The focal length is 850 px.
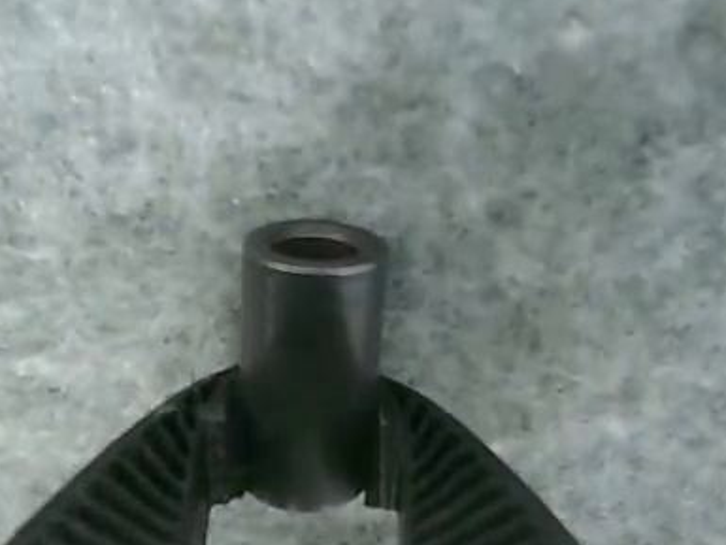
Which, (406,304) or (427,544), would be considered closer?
(427,544)

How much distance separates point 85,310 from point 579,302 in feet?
0.24

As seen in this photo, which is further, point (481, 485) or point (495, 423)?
point (495, 423)

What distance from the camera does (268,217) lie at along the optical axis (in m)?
0.12

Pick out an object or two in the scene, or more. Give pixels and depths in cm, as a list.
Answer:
- black sleeve [312, 347]: 10.7 cm

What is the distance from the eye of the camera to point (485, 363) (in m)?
0.13

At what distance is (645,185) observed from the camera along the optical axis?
0.394ft

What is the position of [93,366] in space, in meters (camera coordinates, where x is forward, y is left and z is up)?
(0.127, 0.040, -0.014)

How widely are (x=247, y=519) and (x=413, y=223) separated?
2.13 inches

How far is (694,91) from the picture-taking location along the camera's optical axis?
0.12 m

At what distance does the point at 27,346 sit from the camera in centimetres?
12.7

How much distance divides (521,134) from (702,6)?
2.9 cm

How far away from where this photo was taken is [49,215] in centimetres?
12.2

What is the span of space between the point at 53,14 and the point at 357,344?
0.198 ft

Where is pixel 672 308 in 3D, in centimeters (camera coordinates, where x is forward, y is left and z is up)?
(12.5, -4.6, -0.5)

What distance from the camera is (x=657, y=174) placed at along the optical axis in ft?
0.39

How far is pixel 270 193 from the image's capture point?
121mm
